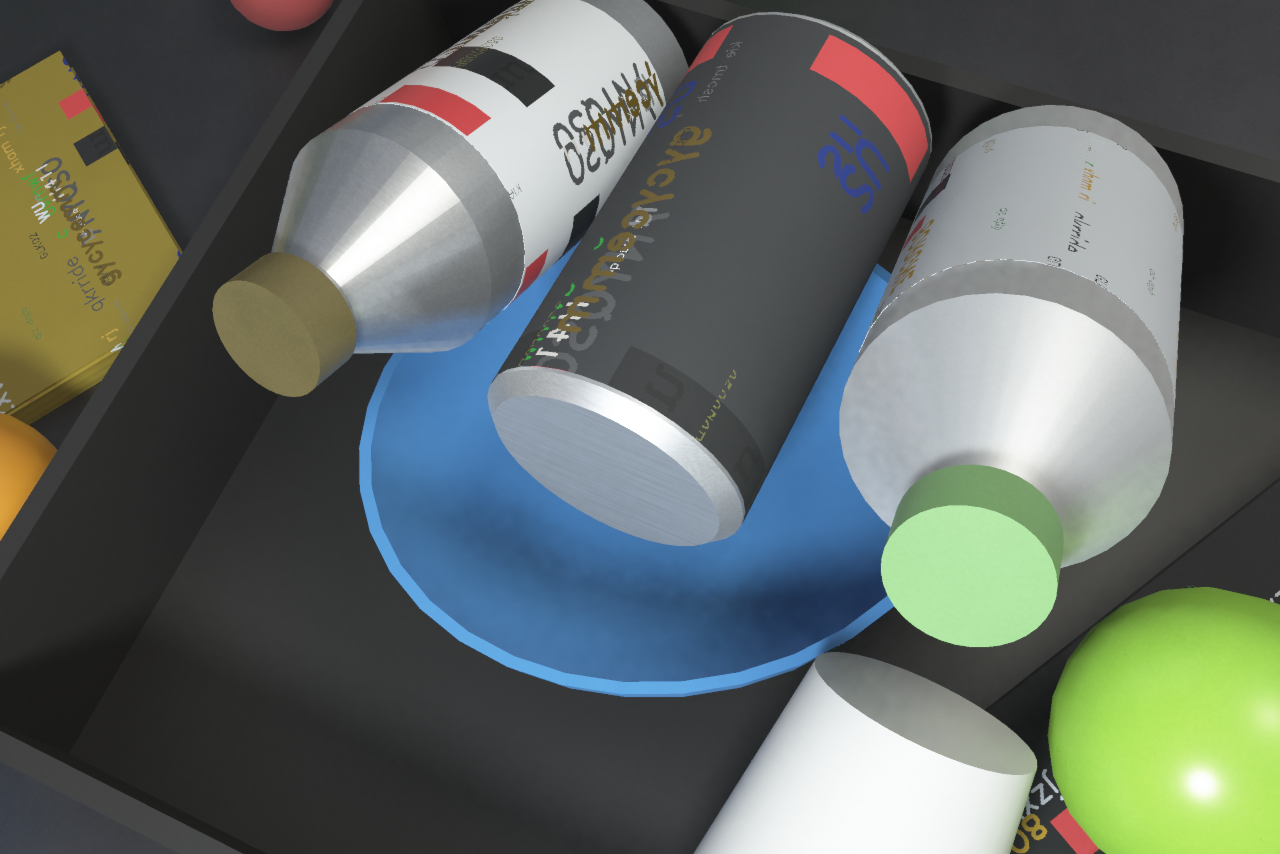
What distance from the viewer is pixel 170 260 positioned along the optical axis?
1.576 ft

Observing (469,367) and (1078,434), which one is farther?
(469,367)

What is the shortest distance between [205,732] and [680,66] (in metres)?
0.229

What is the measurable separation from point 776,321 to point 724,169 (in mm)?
38

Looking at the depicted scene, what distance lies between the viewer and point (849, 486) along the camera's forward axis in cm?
39.4

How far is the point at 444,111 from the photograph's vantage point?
35.2 centimetres

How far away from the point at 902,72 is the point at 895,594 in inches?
7.23

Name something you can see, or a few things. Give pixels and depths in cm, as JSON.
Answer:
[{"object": "bottle", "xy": [1019, 370], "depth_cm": 27.1}]

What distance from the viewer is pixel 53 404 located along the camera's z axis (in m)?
0.474

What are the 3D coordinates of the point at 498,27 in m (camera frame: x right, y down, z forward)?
(-0.037, -0.103, 0.388)

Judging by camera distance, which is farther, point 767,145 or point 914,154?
point 914,154

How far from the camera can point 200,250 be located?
403mm

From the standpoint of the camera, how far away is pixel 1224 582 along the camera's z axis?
36.8cm

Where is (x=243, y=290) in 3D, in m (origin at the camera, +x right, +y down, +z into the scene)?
(-0.086, -0.030, 0.325)

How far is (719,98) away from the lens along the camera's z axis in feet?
1.166

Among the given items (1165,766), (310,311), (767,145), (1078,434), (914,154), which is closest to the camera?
(1078,434)

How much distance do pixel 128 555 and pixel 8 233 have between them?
0.459ft

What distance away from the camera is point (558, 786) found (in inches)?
15.96
